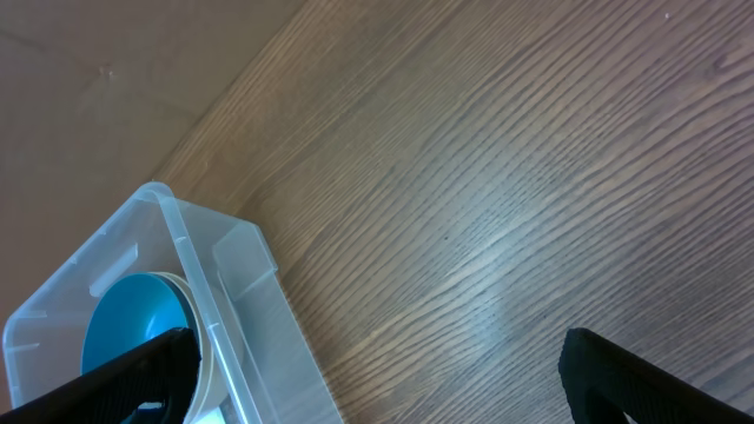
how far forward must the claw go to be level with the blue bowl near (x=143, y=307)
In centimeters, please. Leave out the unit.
27.4
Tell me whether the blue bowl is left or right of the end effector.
left
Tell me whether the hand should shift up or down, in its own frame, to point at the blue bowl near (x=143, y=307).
down
